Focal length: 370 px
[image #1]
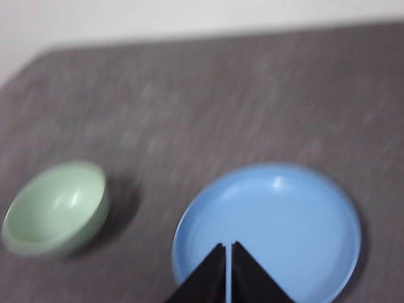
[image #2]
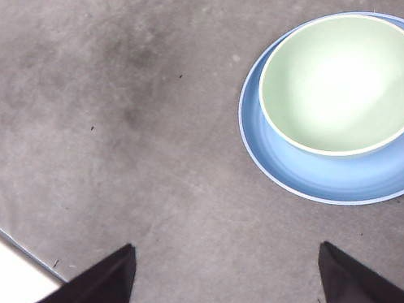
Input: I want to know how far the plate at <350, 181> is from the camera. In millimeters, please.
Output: about 323 mm
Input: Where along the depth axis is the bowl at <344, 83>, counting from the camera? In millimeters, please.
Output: about 370 mm
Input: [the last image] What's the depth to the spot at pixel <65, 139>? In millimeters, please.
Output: about 458 mm
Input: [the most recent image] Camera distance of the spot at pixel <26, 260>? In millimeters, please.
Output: about 406 mm
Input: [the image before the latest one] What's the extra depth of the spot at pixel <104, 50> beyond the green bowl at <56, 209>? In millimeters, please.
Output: about 383 mm
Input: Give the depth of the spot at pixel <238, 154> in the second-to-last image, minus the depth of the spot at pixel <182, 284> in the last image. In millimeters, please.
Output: 181 mm
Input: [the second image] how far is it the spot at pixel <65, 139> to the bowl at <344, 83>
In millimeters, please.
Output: about 327 mm
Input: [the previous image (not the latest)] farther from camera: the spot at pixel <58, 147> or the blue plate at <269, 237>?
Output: the spot at pixel <58, 147>
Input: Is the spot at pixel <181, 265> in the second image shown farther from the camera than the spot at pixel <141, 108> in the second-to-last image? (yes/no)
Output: no
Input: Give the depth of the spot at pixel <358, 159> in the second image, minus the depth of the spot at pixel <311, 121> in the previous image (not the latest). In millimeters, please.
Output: -191 mm
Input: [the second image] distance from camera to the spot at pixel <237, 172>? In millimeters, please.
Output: about 367 mm
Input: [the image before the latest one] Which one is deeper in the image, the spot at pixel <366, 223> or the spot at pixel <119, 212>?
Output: the spot at pixel <119, 212>
